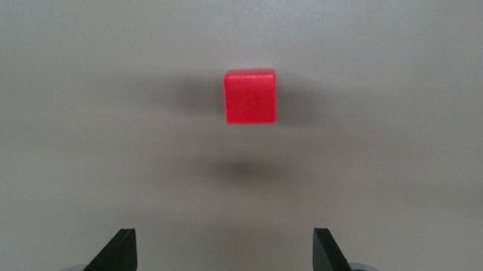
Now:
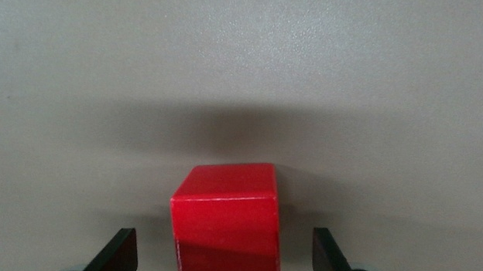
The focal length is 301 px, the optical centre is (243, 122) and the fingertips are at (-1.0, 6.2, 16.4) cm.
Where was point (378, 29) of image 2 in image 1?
out of view
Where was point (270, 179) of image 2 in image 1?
[271, 70]
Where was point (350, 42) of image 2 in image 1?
out of view
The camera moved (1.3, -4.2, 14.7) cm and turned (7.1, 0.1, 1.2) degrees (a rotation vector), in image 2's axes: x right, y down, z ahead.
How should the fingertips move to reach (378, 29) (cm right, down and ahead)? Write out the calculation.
In image 1: out of view, so can't triangulate
Depth ≈ 16.3 cm
Right of the camera = (x − centre x) × depth / focal length = (378 − 243) × 16.3 / 301 = 7.3 cm
Down from the camera = (y − centre y) × depth / focal length = (29 − 122) × 16.3 / 301 = -5.0 cm
Offset = (right, down, depth) − fingertips = (7.3, -5.0, 16.3) − (-1.0, 6.2, 16.4) = (8.3, -11.2, -0.1) cm
Between the fingers? no
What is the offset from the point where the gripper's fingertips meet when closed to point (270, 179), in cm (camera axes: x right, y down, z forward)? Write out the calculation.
In image 1: (271, 70)
Lens distortion: small
Corrected for the turn = (271, 70) rotated by (-7.1, -0.1, -1.2) degrees = (269, 107)
Disparity in y = 107 − 179 = -72 px
Pixels from centre = 107 − 122 = -15 px
Depth = (focal length × move down − pixels from centre × move ahead) / disparity = (301 × (-4.2) − (-15) × 14.7) / (-72) = (-1264.2 − (-220.5)) / (-72) = -1043.7 / (-72) = 14.5 cm
Right of the camera = (x − centre x) × depth / focal length = (270 − 243) × 14.5 / 301 = 1.3 cm
Down from the camera = (y − centre y) × depth / focal length = (179 − 122) × 14.5 / 301 = 2.7 cm
Offset = (right, down, depth) − fingertips = (1.3, 2.7, 14.5) − (-1.0, 6.2, 16.4) = (2.3, -3.5, -1.9) cm
Between the fingers? no
